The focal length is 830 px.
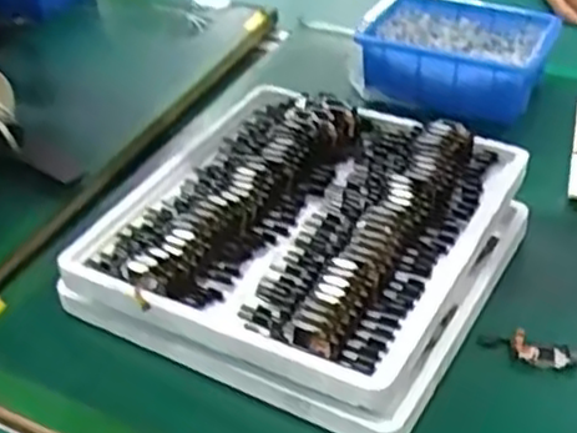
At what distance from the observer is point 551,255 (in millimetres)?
511

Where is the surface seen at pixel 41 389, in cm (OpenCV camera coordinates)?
(-13.1, 9.2, 44.0)

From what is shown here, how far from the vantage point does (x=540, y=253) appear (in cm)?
51.1

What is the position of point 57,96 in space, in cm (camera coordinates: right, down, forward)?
(-18.6, -9.6, 67.6)

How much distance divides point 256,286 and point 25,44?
1.033ft

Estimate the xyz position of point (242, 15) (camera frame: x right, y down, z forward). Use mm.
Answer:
(-41, -180, 752)

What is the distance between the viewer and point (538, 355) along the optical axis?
43.4cm

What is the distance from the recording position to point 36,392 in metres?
0.440

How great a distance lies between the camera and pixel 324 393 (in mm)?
385

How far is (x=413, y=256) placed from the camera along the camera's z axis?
434mm

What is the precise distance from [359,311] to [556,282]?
0.518 ft

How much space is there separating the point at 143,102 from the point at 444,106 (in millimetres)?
332

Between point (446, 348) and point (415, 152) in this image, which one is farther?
point (415, 152)

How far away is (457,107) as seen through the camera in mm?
609

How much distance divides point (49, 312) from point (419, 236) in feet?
0.680

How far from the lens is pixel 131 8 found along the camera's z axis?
31.50 inches

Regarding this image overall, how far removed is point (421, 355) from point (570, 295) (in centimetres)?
13.2

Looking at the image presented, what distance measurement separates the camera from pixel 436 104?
61.4 cm

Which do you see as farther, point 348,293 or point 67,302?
point 67,302

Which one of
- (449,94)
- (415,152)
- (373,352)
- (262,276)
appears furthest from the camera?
(449,94)

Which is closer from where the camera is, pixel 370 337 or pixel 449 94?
pixel 370 337

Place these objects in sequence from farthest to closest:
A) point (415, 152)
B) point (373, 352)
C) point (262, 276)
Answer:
point (415, 152), point (262, 276), point (373, 352)

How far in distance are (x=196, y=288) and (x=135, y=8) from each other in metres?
0.465
